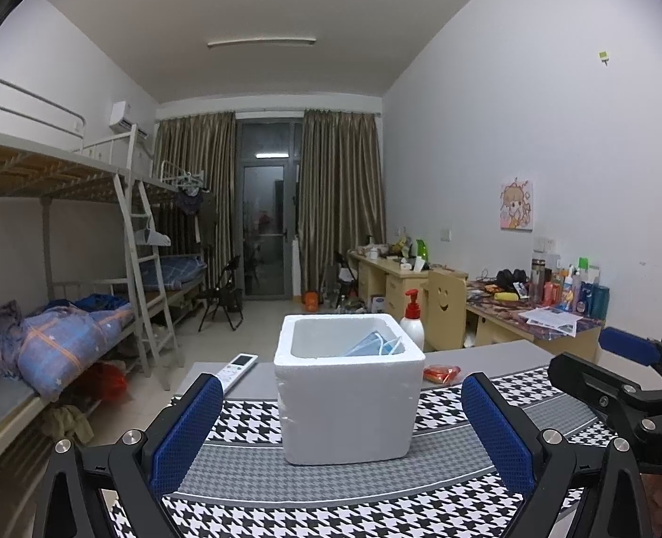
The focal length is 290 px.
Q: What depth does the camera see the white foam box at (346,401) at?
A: 1.0 feet
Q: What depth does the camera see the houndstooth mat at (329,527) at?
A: 0.7 feet
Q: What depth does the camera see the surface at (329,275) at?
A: 11.8 feet
